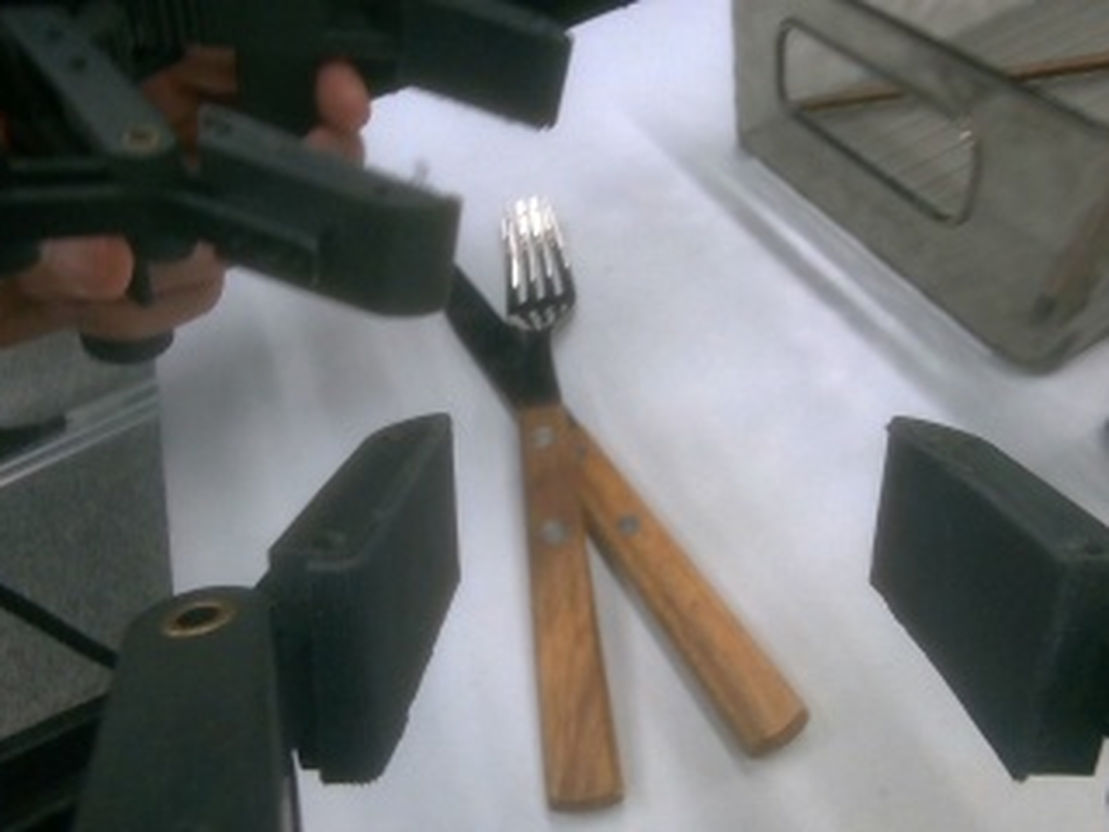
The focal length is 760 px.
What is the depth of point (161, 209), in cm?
11.5
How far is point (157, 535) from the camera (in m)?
1.047
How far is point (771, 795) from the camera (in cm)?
15.8
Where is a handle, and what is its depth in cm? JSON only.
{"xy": [750, 691], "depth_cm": 16.1}
